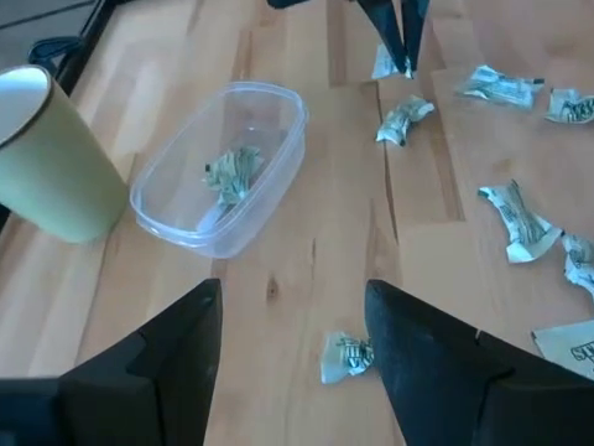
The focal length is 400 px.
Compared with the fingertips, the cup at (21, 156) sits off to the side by 16.4 cm to the left.
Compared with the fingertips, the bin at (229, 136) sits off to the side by 3.7 cm to the left.
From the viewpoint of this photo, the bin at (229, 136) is 35.9 cm away.
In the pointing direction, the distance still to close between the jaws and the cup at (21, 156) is 16.1 cm.
